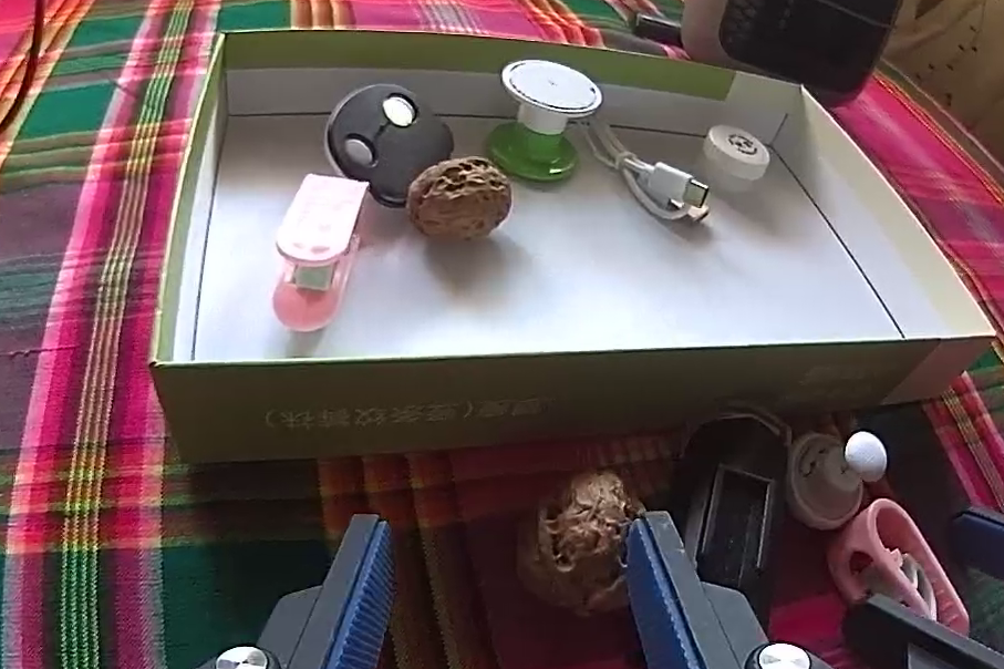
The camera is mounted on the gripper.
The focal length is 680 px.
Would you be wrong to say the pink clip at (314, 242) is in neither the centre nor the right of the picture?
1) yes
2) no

2)

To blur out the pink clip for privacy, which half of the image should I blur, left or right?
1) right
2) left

2)

